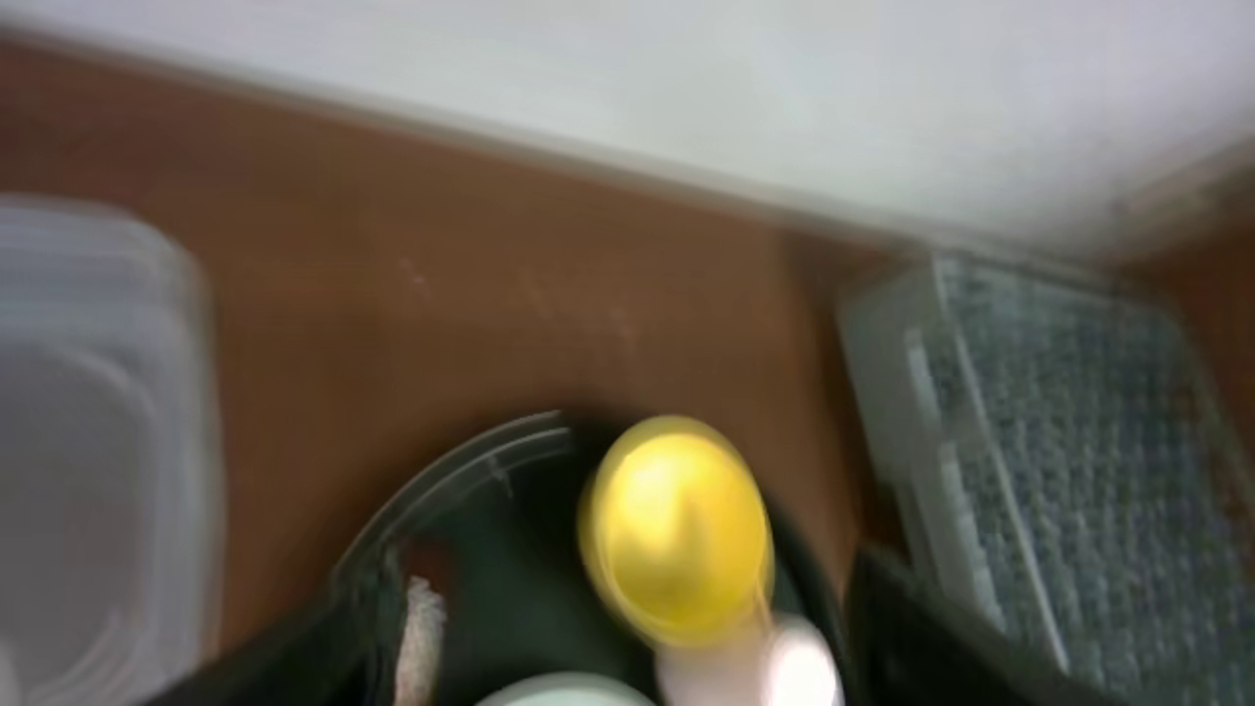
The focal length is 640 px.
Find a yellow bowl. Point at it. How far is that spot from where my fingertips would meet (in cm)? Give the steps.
Where the fingertips would meet: pixel (623, 580), depth ≈ 9.5 cm
Yellow bowl: pixel (673, 520), depth ≈ 42.2 cm
Ahead = object depth - fingertip depth = 42.2 - 9.5 = 32.7 cm
Right of the fingertips ≈ 3.0 cm
Down from the fingertips ≈ 7.6 cm
Distance = √(ahead² + right² + down²) = √(32.7² + 3.0² + 7.6²) = 33.7 cm
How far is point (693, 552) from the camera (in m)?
0.418
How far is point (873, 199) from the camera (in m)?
0.619
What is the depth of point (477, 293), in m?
0.421
